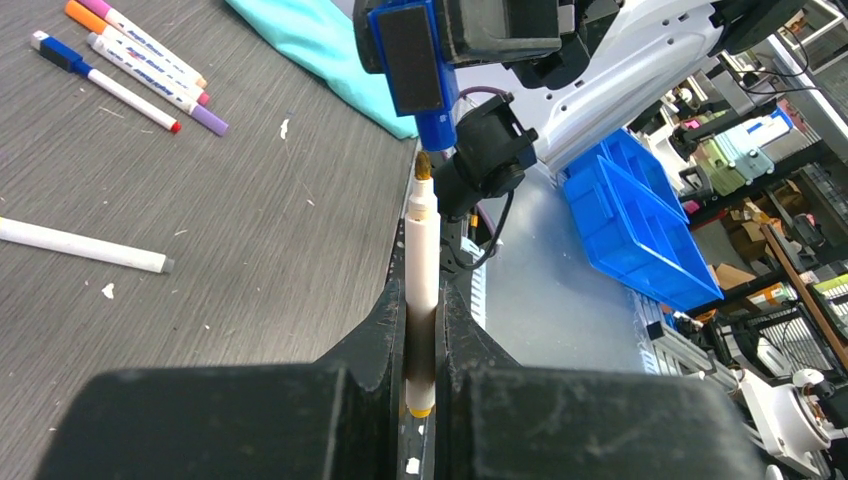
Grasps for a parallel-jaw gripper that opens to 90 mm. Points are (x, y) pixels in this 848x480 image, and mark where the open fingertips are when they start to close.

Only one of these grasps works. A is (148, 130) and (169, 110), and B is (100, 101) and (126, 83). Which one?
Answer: B

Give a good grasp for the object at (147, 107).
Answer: [[98, 98], [122, 81]]

